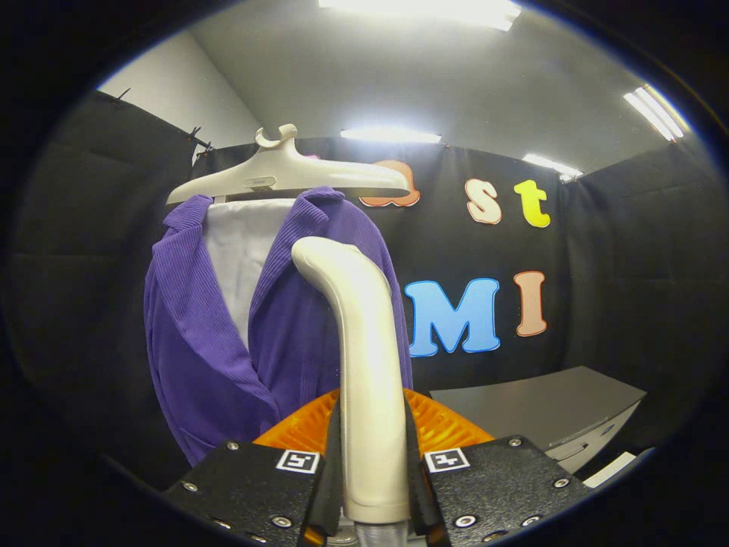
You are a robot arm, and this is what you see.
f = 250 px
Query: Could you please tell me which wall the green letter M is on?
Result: The large letter M is actually blue rather than green, and it is on the black-covered back wall.
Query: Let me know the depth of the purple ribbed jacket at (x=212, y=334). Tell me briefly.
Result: Maybe 0.228 m.
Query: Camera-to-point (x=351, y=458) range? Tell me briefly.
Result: That's 0.071 m.
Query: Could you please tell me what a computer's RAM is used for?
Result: Temporarily storing data in use
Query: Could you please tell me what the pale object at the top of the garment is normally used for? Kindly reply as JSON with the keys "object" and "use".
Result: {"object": "clothes hanger", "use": "hanging up clothes"}
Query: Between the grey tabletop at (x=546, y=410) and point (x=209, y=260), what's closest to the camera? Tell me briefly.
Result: Point (x=209, y=260) is nearer the lens.
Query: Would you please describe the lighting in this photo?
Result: Bright ceiling lights illuminate the scene and look overexposed, while the edges of the fisheye view fall into black.
